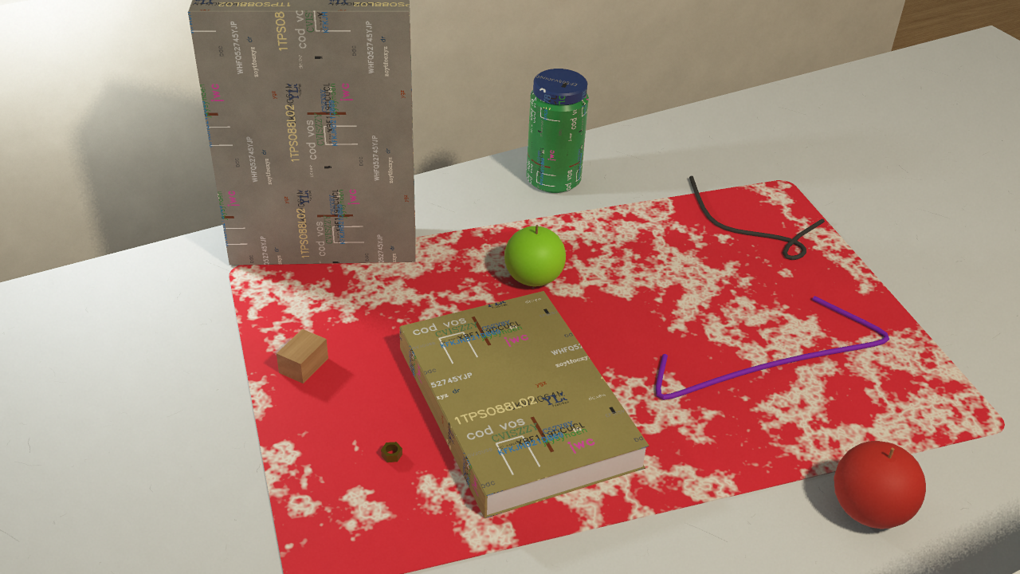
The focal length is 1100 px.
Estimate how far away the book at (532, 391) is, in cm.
104.7
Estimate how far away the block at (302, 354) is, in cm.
101.5
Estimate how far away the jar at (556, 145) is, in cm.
126.1
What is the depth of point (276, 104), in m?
1.040
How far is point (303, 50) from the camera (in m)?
1.006
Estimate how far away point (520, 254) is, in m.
1.112
